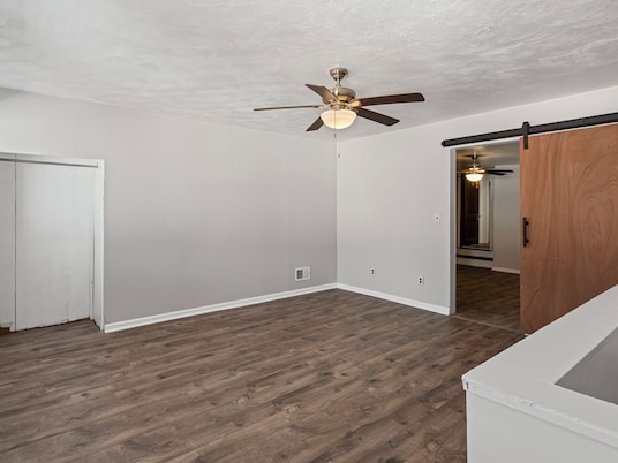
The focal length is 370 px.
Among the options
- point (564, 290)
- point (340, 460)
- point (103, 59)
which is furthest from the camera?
point (564, 290)

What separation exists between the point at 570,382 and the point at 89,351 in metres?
3.84

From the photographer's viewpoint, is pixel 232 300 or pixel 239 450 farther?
pixel 232 300

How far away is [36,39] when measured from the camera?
2.46 metres

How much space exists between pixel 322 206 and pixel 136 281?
3.11 meters

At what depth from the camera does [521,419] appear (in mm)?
962

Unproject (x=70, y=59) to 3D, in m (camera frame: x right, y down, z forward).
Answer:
(-1.86, -1.34, 2.78)

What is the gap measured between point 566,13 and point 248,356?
3456mm

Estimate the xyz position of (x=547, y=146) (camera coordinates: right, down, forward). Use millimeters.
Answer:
(2506, -895, 3982)

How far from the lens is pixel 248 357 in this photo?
3.40 meters

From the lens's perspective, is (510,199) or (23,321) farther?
(510,199)

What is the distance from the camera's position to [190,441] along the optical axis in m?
2.16

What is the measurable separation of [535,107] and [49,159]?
5488mm

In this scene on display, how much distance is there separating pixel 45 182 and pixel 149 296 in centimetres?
182

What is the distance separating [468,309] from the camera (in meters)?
5.22

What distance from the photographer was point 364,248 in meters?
5.95

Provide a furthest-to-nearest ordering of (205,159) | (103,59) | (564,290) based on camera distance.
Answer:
(205,159), (564,290), (103,59)

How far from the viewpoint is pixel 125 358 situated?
11.0 ft

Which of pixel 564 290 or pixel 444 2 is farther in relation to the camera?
pixel 564 290

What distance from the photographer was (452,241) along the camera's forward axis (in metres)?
4.88

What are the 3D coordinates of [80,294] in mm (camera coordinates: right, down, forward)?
(-2902, 795, 4544)

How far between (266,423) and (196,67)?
272 cm

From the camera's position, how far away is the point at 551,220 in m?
3.97
